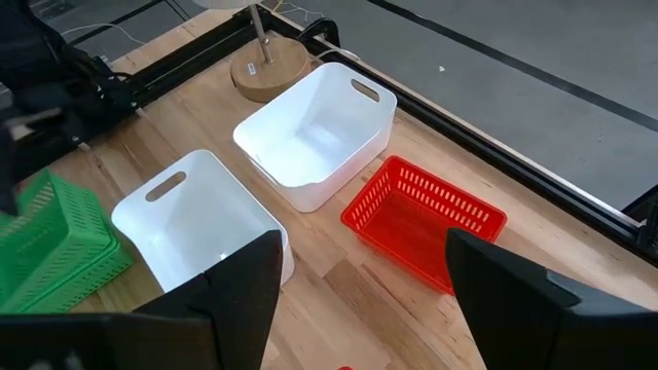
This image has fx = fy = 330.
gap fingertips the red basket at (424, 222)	33.8 centimeters
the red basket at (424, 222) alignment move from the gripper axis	right 10.2 centimeters; down 14.0 centimeters
